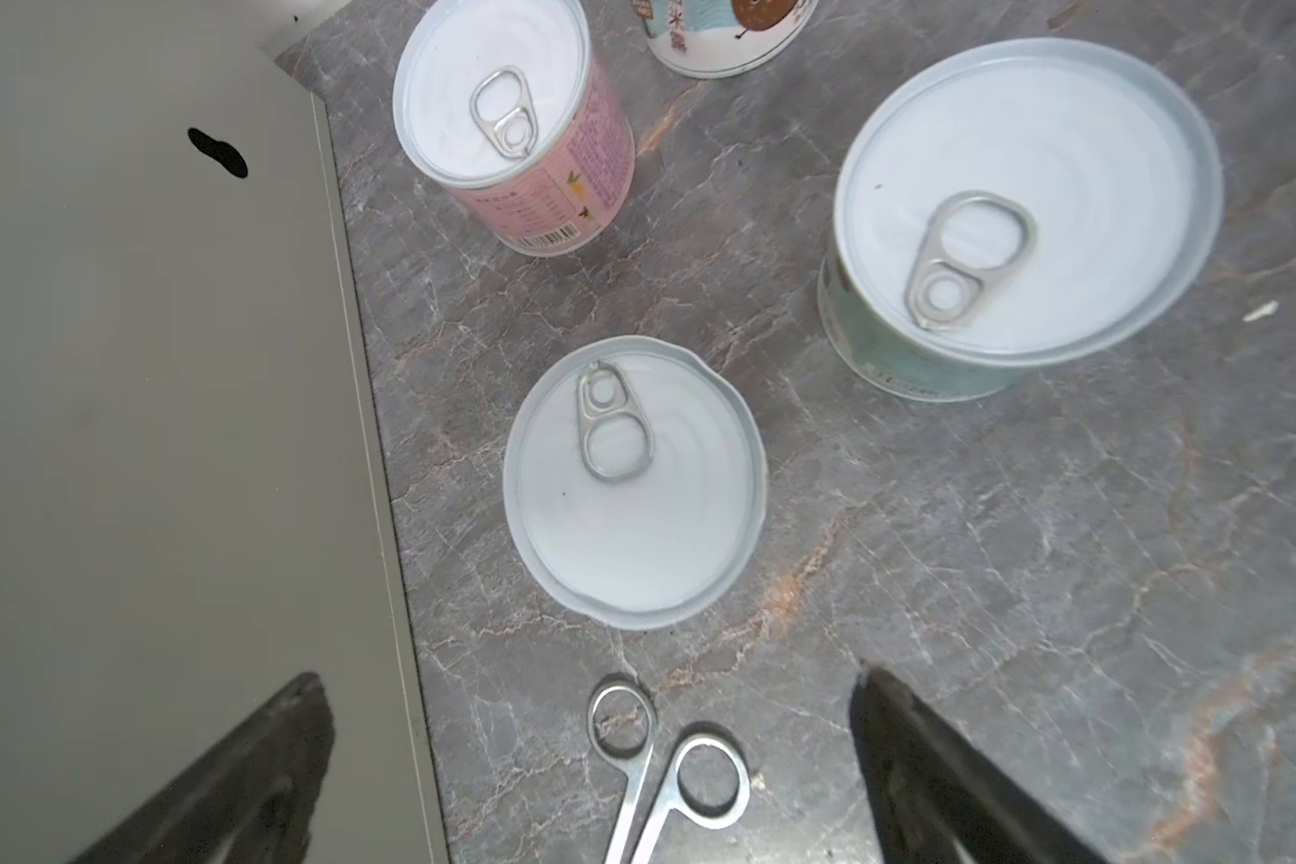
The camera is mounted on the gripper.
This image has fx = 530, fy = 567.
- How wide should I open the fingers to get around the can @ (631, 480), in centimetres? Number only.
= 7.5
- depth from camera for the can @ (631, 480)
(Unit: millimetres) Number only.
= 149
